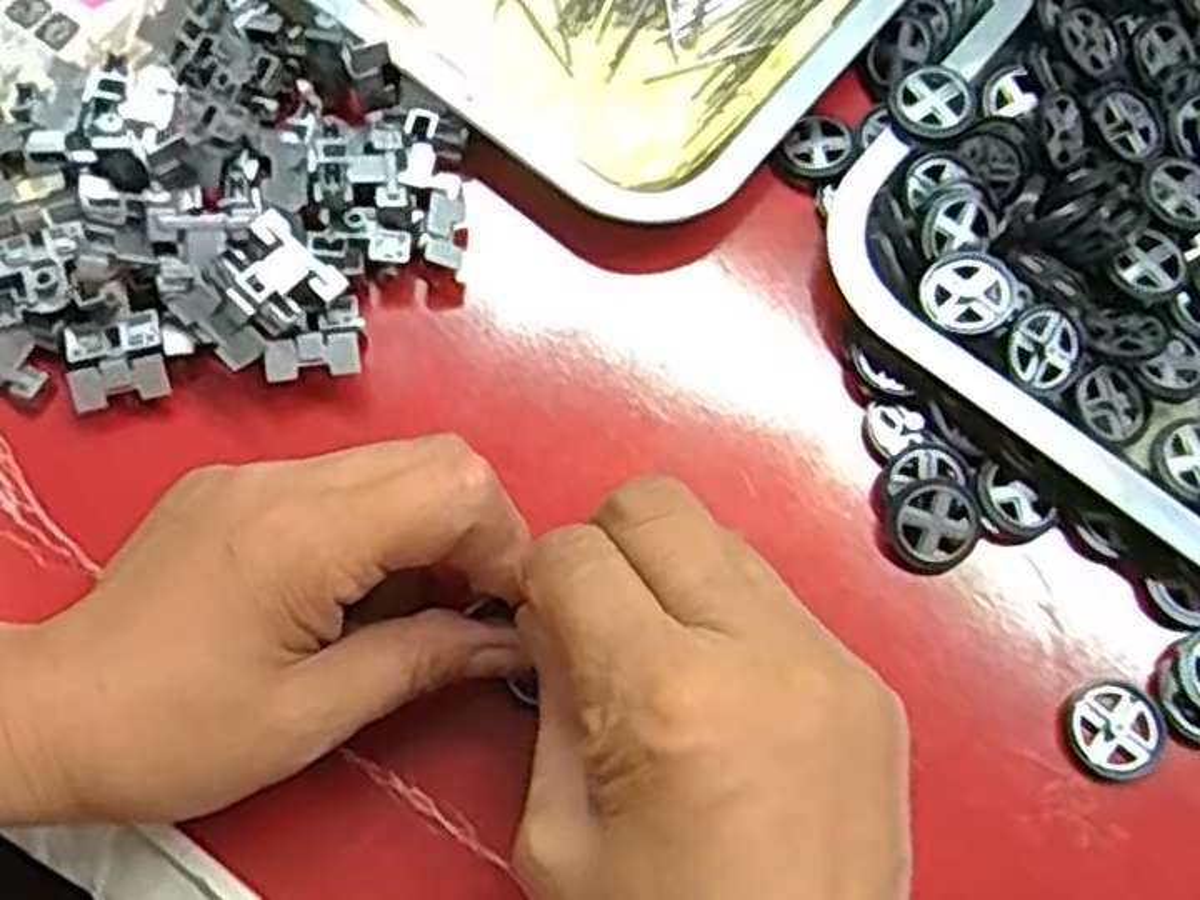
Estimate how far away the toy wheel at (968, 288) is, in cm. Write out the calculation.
Opposite edges: (917, 289), (1020, 289)
Real size ~ 3.2 cm
Apparent size = 1020 - 917 = 103 px
Focal length ~ 1160 px
Depth = focal length * real size / apparent size = 1160 * 3.2 / 103 = 36.0 cm
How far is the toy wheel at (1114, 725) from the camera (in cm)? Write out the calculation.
Opposite edges: (1062, 729), (1166, 730)
Real size ~ 3.0 cm
Apparent size = sqrt((1166 - 1062)**2 + (730 - 729)**2) = 104 px
Depth = focal length * real size / apparent size = 1160 * 3.0 / 104 = 33.5 cm
